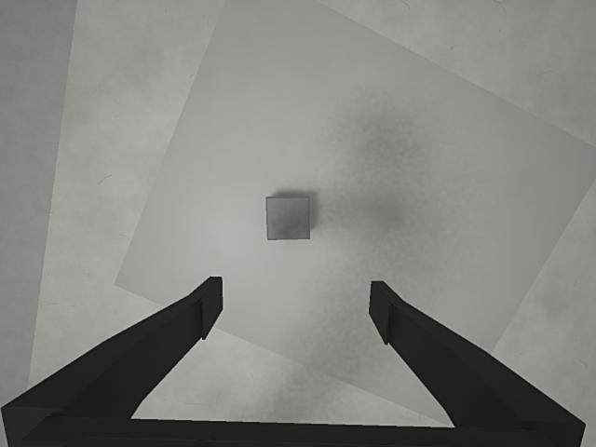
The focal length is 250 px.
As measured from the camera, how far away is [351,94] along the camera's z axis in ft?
0.828

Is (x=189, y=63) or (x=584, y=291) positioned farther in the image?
(x=584, y=291)

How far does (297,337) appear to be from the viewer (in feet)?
0.931

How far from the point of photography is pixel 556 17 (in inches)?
9.72

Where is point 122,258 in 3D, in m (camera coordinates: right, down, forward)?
(-0.188, 0.037, 0.271)

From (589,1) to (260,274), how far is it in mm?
424

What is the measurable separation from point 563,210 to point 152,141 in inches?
17.27

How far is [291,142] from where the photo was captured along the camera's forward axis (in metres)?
0.257

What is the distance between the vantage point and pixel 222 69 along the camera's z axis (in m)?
0.248

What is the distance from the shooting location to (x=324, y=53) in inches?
9.74

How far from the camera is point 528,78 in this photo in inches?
9.98

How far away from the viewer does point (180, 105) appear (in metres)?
0.252

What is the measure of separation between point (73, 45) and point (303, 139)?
239 millimetres

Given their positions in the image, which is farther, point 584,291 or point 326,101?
point 584,291

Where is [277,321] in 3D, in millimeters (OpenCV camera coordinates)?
(-23, 110, 281)

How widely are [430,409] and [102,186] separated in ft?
1.452
